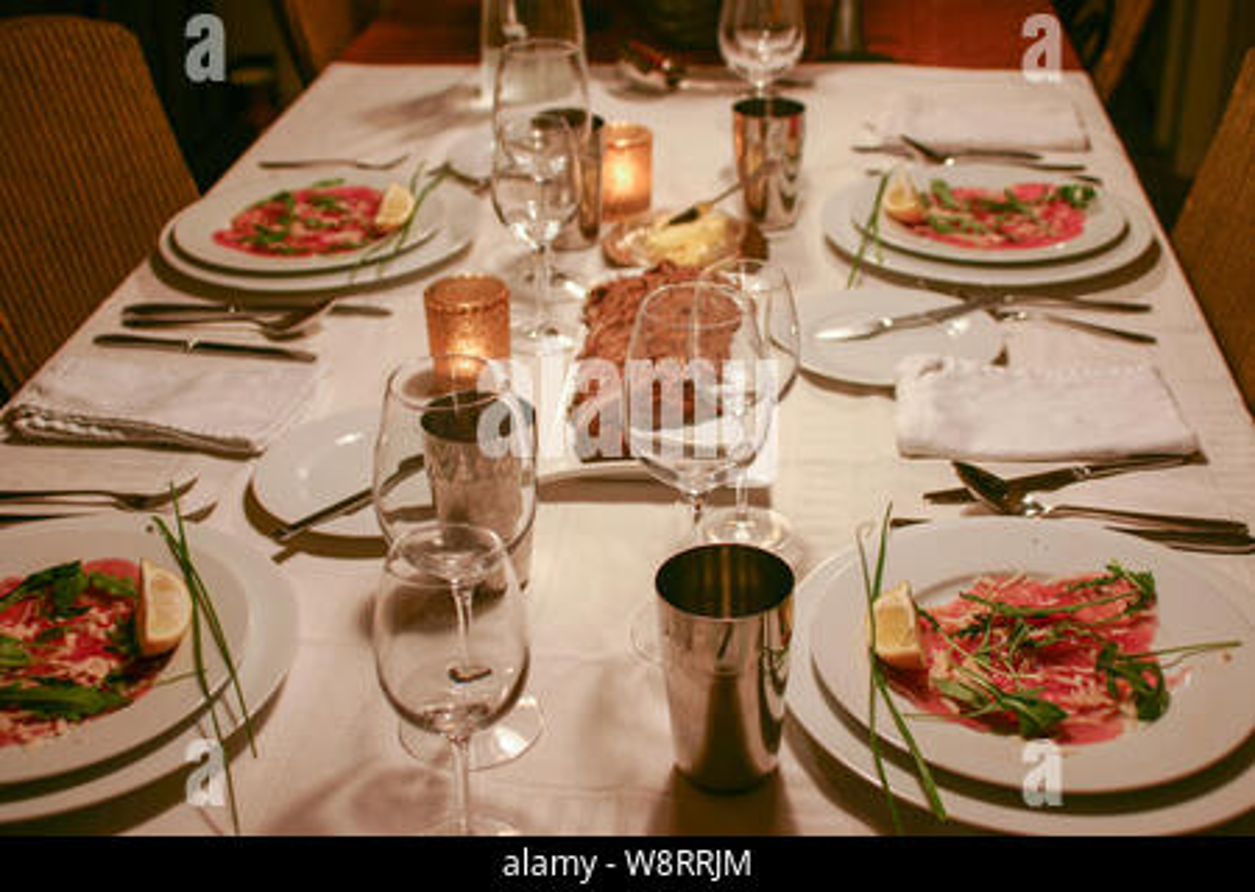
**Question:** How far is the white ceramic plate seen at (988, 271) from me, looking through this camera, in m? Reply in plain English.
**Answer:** I'd estimate 1.48 m.

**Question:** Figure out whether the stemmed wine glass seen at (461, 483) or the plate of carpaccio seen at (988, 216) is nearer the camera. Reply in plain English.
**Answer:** The stemmed wine glass is nearer the lens.

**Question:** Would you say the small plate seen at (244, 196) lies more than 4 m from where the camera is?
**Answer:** no

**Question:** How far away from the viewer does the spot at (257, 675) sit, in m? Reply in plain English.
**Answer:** About 1.07 m.

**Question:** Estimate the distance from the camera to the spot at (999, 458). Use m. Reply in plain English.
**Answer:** Roughly 1.26 m from the viewpoint.

